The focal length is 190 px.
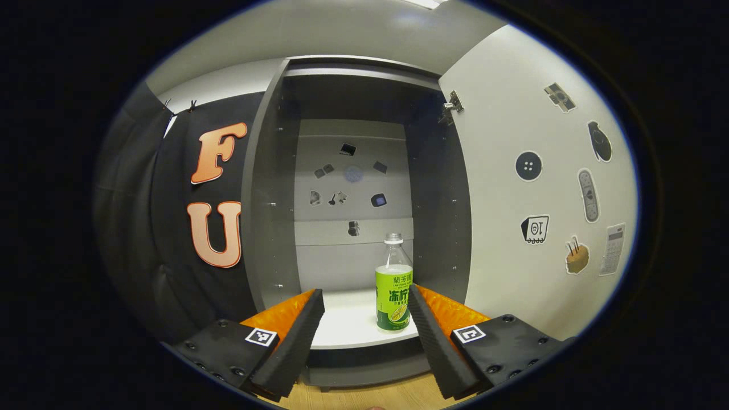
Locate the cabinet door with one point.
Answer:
(529, 187)

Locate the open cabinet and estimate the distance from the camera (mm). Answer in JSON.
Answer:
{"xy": [268, 187], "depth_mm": 271}

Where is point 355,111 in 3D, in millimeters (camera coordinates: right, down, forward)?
(-24, -329, 488)

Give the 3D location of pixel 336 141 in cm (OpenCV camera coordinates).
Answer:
(-8.3, -22.9, 52.8)

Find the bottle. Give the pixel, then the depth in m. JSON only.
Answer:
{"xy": [393, 283], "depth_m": 0.263}

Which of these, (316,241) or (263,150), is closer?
(263,150)

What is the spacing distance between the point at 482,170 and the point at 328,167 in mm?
402

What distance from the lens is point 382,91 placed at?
36.6 centimetres

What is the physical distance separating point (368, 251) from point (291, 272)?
8.81 inches

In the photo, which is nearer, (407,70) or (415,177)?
(407,70)

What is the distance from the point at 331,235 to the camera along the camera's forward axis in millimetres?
486

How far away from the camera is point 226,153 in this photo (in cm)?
57.6

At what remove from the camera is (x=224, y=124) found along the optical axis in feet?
1.947

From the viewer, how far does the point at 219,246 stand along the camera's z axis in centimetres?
54.7

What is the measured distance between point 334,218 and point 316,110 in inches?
14.45

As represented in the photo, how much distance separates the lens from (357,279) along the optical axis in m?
0.494

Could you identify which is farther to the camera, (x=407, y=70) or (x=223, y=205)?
(x=223, y=205)

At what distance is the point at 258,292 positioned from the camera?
0.192 m

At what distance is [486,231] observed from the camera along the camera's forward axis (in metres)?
0.258

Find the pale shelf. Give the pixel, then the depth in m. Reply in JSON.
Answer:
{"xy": [347, 324], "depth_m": 0.292}

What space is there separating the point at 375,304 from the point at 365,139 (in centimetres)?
54.1
